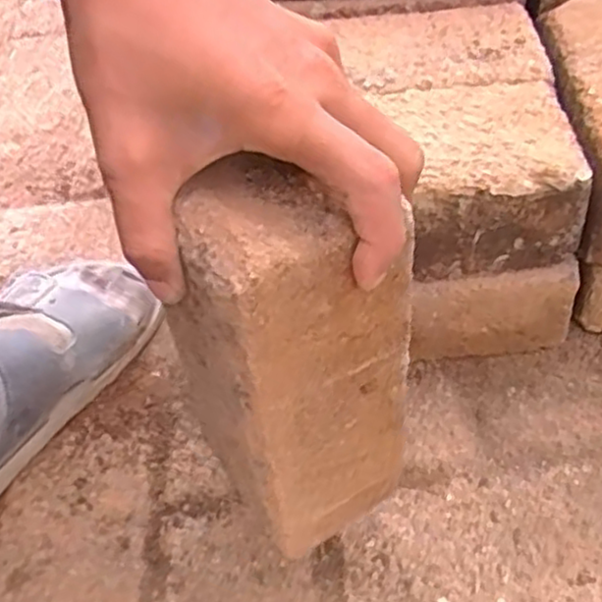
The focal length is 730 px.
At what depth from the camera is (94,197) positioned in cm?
69.4

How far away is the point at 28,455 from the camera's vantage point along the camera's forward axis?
19.91 inches

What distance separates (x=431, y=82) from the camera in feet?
1.614

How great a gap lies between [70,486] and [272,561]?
15.1 cm

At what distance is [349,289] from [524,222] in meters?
0.203

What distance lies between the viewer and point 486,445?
477 millimetres

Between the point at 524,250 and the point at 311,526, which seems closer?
the point at 311,526

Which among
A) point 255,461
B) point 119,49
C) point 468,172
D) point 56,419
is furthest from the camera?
point 56,419

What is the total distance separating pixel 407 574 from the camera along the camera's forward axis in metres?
0.424

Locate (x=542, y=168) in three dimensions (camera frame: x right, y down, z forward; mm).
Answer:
(139, -76, 412)

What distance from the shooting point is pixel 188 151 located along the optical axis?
25.0 centimetres

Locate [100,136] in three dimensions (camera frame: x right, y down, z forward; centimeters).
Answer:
(-6.7, -5.5, 25.5)

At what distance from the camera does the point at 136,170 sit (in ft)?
0.830

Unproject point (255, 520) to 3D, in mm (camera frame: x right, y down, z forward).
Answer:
(-28, 140, 461)

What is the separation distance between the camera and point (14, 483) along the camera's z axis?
50.1 cm

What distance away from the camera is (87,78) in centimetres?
25.2

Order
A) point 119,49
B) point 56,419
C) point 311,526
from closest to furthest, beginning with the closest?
point 119,49 < point 311,526 < point 56,419

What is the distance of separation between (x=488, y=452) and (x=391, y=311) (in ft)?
0.742

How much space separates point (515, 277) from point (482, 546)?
0.170 meters

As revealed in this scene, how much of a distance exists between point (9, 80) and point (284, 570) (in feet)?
2.174

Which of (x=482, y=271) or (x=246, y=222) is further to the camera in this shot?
(x=482, y=271)

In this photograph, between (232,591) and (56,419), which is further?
(56,419)
